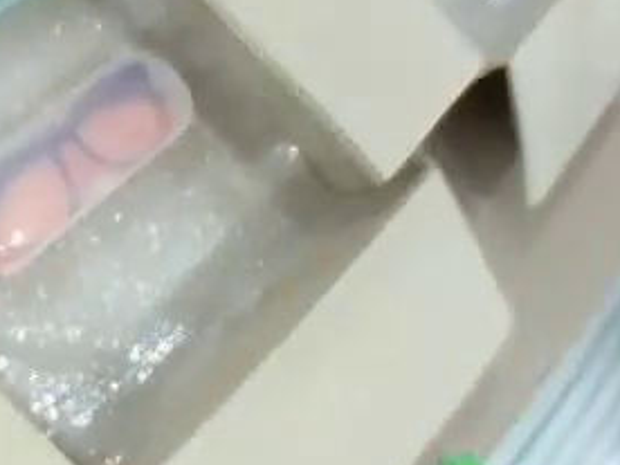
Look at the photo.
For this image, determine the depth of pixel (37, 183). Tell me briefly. The distance between the lens and pixel (37, 183) is 460 mm.
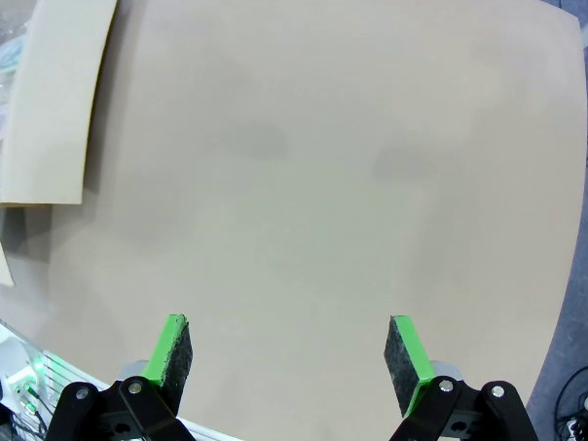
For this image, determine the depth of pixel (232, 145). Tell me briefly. The distance between the lens and pixel (232, 145) is 410 mm.
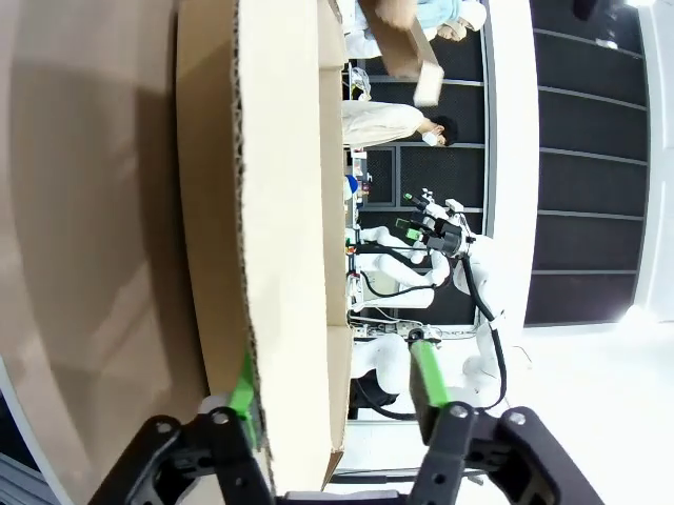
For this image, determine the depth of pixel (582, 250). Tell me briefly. The distance between the lens and pixel (582, 250) is 5024 mm.
